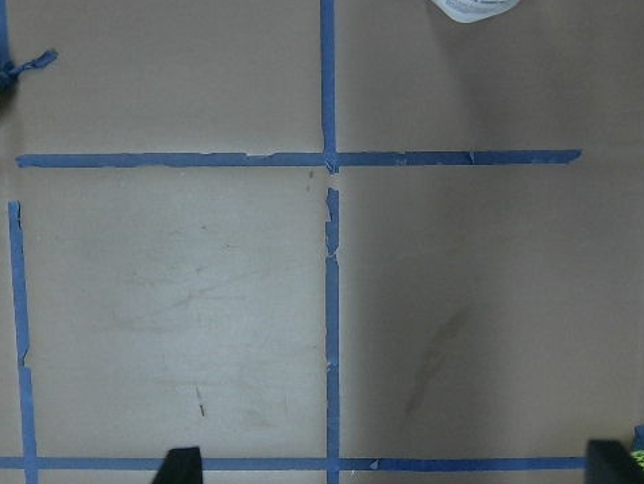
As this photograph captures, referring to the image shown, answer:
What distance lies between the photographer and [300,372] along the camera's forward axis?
1.604 ft

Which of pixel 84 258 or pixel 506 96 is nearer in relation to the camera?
pixel 506 96

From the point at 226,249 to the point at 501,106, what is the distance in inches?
9.11

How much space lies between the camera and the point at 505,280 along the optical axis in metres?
0.47

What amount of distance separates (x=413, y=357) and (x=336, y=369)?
6.0 cm

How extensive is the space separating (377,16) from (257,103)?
0.11 m

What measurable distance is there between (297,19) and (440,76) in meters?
0.11

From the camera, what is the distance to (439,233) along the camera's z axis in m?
0.47

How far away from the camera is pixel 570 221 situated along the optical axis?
462 mm

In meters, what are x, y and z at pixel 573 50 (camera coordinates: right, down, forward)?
(0.182, -0.139, 0.445)

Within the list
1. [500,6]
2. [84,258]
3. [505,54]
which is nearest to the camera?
[500,6]

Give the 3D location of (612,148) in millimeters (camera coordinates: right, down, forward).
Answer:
(214, -69, 453)

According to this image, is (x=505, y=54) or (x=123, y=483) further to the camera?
(x=123, y=483)

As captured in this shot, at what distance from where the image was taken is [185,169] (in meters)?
0.47

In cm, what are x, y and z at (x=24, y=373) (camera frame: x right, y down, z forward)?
(-23.3, 10.3, 50.0)

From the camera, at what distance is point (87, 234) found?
0.48 m

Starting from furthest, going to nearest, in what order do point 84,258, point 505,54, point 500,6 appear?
point 84,258, point 505,54, point 500,6

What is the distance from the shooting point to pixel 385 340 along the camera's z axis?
0.48m

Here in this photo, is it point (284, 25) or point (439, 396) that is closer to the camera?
point (284, 25)

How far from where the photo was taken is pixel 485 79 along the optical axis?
451 mm

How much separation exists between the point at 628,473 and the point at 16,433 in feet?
1.64

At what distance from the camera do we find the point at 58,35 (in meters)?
0.46

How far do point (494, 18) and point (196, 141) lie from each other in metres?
0.24
